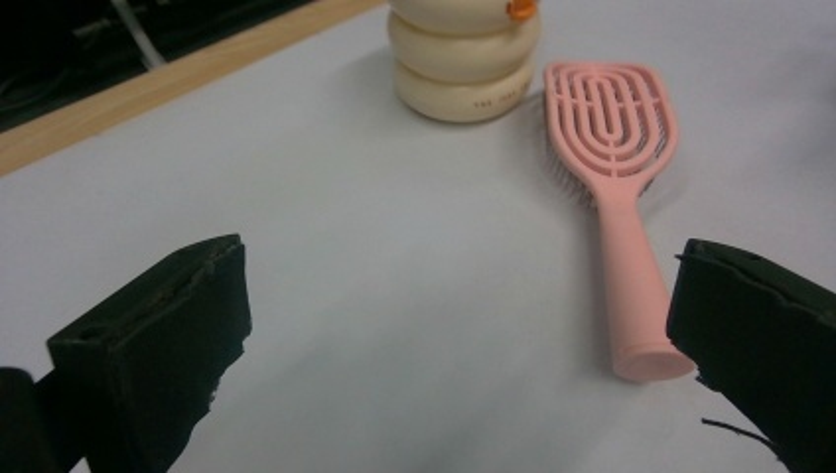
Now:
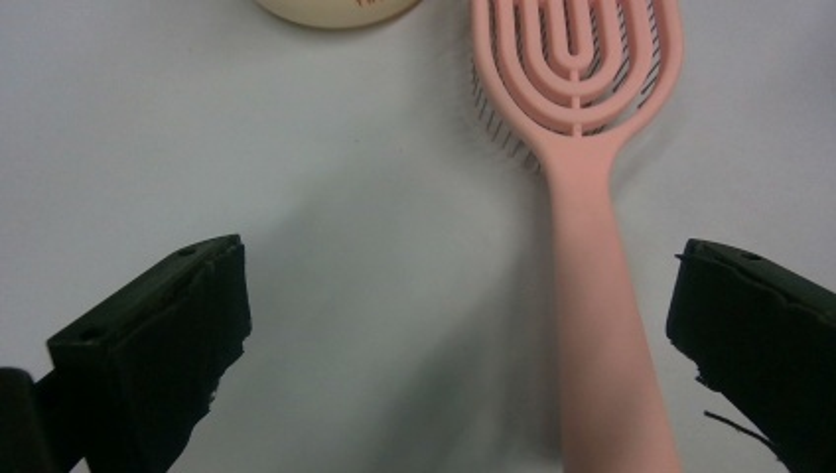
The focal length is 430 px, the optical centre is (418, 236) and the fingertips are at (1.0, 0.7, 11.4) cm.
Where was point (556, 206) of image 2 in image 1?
[602, 220]
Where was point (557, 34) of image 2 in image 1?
[599, 121]
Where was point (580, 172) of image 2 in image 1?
[617, 197]
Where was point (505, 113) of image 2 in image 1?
[567, 161]
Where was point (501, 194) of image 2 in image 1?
[564, 218]
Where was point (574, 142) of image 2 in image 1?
[612, 180]
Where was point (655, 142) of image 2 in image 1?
[670, 195]
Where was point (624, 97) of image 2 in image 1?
[643, 156]
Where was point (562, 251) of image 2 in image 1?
[606, 250]
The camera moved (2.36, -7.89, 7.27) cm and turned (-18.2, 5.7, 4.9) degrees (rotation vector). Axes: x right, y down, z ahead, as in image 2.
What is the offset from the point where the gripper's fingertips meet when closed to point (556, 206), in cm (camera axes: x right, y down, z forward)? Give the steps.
Same point in image 1: (602, 220)
Lens distortion: small
Without the rotation = (602, 220) rotated by (18.2, -5.7, -4.9) degrees = (556, 65)
Disparity in y = 65 − 206 = -141 px
Pixels from centre = 65 − 236 = -171 px
Depth = (focal length × move down − pixels from centre × move ahead) / disparity = (430 × (-7.89) − (-171) × 7.27) / (-141) = (-3392.7 − (-1243.17)) / (-141) = -2149.53 / (-141) = 15.2 cm
Right of the camera = (x − centre x) × depth / focal length = (556 − 418) × 15.2 / 430 = 4.9 cm
Down from the camera = (y − centre y) × depth / focal length = (206 − 236) × 15.2 / 430 = -1.1 cm
From the fingertips = (right, down, depth) − fingertips = (4.9, -1.1, 15.2) − (1.0, 0.7, 11.4) = (3.9, -1.8, 3.8) cm
If I closed now, would that point be between the fingertips? no
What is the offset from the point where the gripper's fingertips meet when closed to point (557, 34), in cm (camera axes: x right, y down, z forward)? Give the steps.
Same point in image 1: (599, 121)
Lens distortion: small
Without the rotation = (599, 121) rotated by (18.2, -5.7, -4.9) degrees = (556, -53)
Disparity in y = -53 − 34 = -87 px
Pixels from centre = -53 − 236 = -289 px
Depth = (focal length × move down − pixels from centre × move ahead) / disparity = (430 × (-7.89) − (-289) × 7.27) / (-87) = (-3392.7 − (-2101.03)) / (-87) = -1291.67 / (-87) = 14.8 cm
Right of the camera = (x − centre x) × depth / focal length = (557 − 418) × 14.8 / 430 = 4.8 cm
Down from the camera = (y − centre y) × depth / focal length = (34 − 236) × 14.8 / 430 = -7.0 cm
From the fingertips = (right, down, depth) − fingertips = (4.8, -7.0, 14.8) − (1.0, 0.7, 11.4) = (3.8, -7.7, 3.4) cm
If I closed now, would that point be between the fingertips? no
